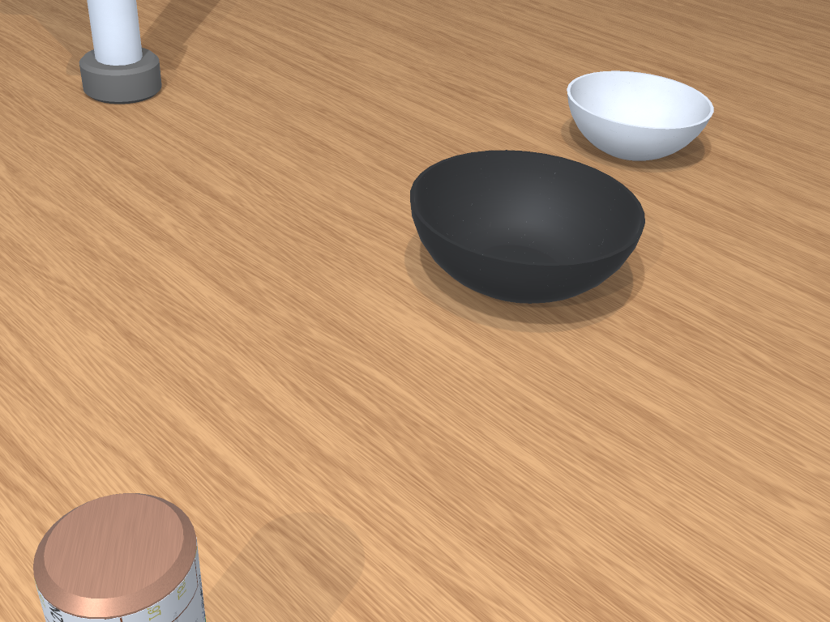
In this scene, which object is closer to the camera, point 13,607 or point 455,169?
point 13,607

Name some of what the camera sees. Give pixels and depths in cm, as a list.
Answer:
- bowl (524, 223): 74.9 cm

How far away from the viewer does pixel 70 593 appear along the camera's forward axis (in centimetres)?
29.5

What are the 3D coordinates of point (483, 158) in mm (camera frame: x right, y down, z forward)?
(55, -122, 741)

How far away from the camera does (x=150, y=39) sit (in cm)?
107.0

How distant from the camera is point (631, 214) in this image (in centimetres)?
69.1

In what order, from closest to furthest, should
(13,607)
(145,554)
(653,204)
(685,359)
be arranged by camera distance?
1. (145,554)
2. (13,607)
3. (685,359)
4. (653,204)

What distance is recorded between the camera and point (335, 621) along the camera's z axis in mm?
448

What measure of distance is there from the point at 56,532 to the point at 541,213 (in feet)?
1.684

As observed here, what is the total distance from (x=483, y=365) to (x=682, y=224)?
0.900 feet

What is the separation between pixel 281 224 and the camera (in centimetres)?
74.9

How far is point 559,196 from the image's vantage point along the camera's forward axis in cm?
74.6

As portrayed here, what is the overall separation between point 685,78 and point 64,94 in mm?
682

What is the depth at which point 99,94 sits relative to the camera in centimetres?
91.2

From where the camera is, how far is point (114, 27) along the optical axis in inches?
34.95

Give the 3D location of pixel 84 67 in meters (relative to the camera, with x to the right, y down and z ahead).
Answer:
(-0.323, -0.238, 0.907)

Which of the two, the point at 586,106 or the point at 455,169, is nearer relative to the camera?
the point at 455,169

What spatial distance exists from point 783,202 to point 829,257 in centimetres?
9.2
